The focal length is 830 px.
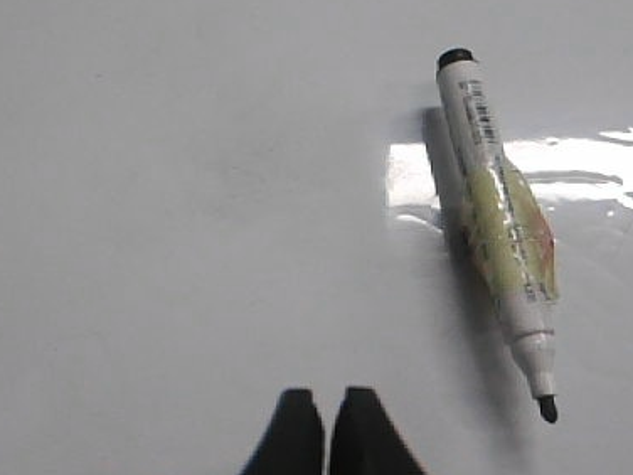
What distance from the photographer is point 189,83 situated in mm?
318

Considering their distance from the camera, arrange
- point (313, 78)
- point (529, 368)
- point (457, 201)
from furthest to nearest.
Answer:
point (313, 78) → point (457, 201) → point (529, 368)

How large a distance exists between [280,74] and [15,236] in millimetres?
114

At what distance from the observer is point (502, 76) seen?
319mm

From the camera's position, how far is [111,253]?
29.0 centimetres

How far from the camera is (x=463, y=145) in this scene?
10.95 inches

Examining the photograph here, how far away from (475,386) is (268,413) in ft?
0.222

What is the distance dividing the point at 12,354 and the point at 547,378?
17.0cm

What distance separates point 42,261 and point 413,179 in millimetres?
134

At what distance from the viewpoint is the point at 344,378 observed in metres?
0.273

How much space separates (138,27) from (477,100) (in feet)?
0.455

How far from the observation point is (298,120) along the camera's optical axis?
31.2 centimetres

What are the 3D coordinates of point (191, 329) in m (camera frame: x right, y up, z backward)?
(-0.042, -0.031, -0.279)

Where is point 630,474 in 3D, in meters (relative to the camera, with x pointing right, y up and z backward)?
(0.097, -0.073, -0.260)

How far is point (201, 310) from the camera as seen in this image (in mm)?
282

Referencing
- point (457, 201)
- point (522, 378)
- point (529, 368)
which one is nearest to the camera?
point (529, 368)

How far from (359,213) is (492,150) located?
0.053m

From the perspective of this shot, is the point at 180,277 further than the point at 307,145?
No

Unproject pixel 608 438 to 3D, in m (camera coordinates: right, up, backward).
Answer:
(0.092, -0.063, -0.264)

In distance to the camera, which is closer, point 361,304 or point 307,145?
point 361,304

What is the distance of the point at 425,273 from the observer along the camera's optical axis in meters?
0.287

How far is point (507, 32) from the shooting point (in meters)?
0.327

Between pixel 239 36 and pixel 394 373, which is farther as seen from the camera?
pixel 239 36
